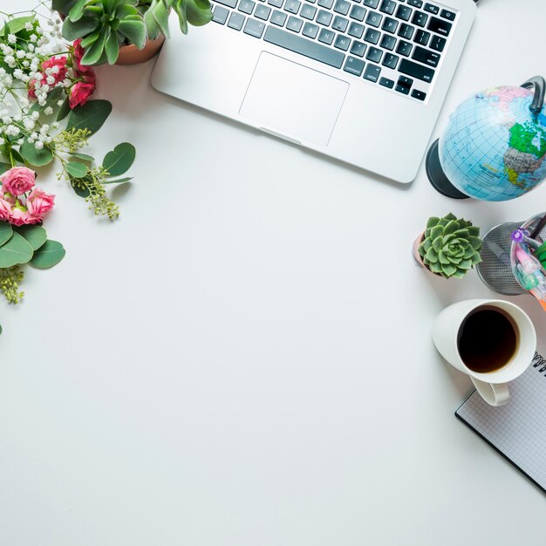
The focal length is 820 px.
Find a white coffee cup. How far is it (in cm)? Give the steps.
Pixel: (500, 375)
Endpoints: (444, 309), (519, 375)
Size in pixels = sqrt((519 - 444)**2 + (375 - 309)**2) = 100 px
True size ~ 10.4 cm
Distance = focal length * true size / size in pixels = 820 * 10.4 / 100 = 85.3 cm
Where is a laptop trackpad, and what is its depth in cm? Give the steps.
Pixel: (293, 99)
Endpoints: (249, 85), (337, 114)
Size in pixels = sqrt((337 - 249)**2 + (114 - 85)**2) = 93 px
True size ~ 10.2 cm
Distance = focal length * true size / size in pixels = 820 * 10.2 / 93 = 89.9 cm
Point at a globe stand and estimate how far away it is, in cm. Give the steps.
Pixel: (440, 174)
Endpoints: (428, 148), (453, 198)
Size in pixels = sqrt((453 - 428)**2 + (198 - 148)**2) = 56 px
True size ~ 6.1 cm
Distance = focal length * true size / size in pixels = 820 * 6.1 / 56 = 89.3 cm
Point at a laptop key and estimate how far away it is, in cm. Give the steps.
Pixel: (304, 46)
Endpoints: (265, 31), (343, 60)
Size in pixels = sqrt((343 - 265)**2 + (60 - 31)**2) = 83 px
True size ~ 9.0 cm
Distance = focal length * true size / size in pixels = 820 * 9.0 / 83 = 88.9 cm
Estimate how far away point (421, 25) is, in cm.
89.8
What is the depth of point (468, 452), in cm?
91.3
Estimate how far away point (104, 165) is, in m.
0.91
